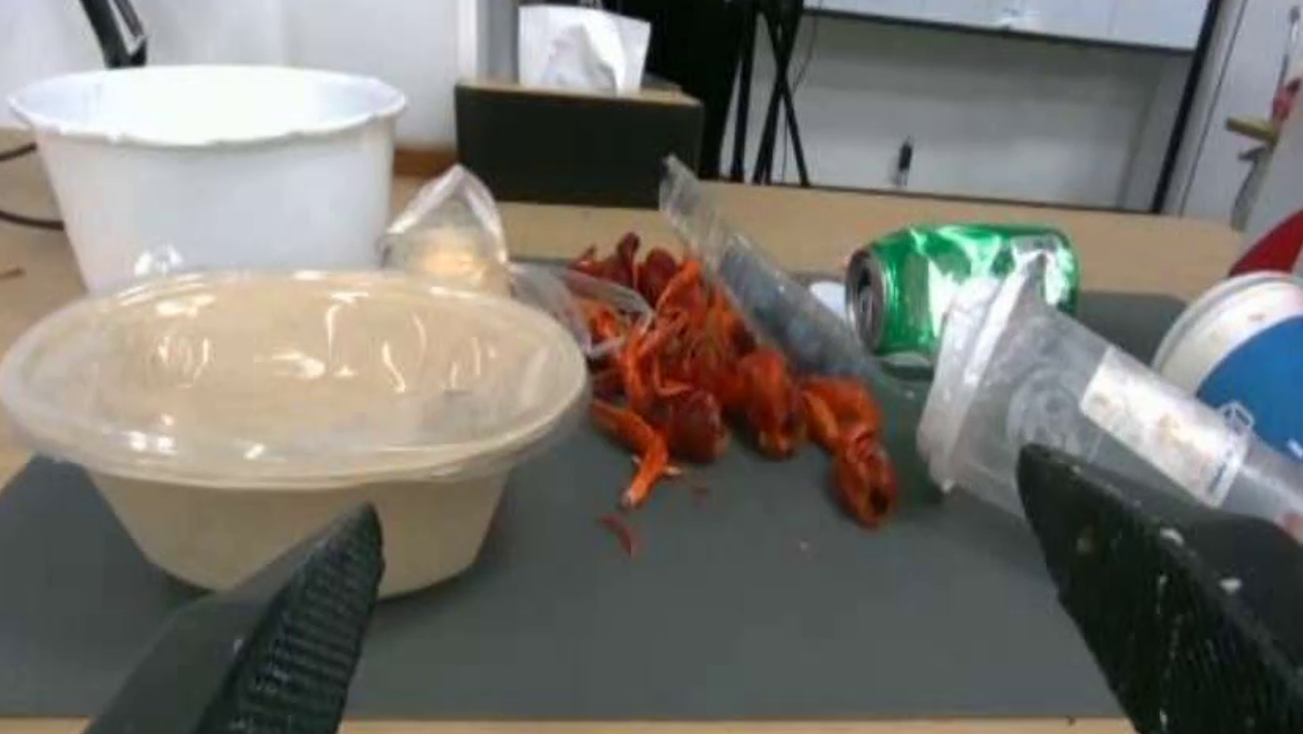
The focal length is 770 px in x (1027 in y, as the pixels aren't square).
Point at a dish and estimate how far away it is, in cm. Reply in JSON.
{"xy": [284, 394], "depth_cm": 34.0}
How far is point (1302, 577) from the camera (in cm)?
8.1
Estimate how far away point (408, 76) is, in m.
0.753
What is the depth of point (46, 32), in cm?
73.9
